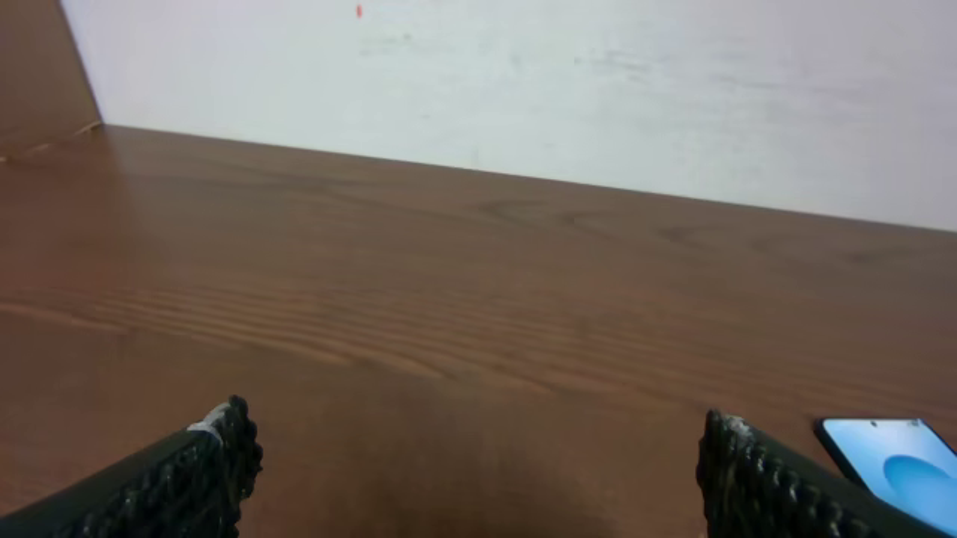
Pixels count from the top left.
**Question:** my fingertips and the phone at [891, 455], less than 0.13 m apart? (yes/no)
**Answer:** No

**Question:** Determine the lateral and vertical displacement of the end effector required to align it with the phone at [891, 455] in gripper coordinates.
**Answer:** Right by 0.246 m, down by 0.155 m

